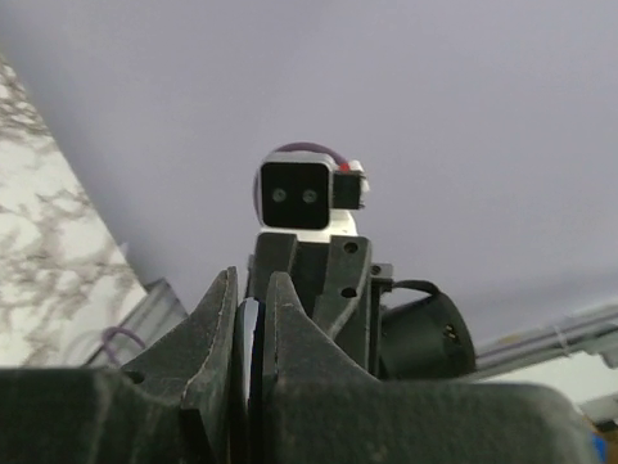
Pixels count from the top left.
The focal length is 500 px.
nearer to lens (point <371, 424> / point <577, 37>) - point <371, 424>
nearer to lens (point <338, 235> / point <239, 41>) - point <338, 235>
point <109, 22> distance from viewpoint - 25 inches
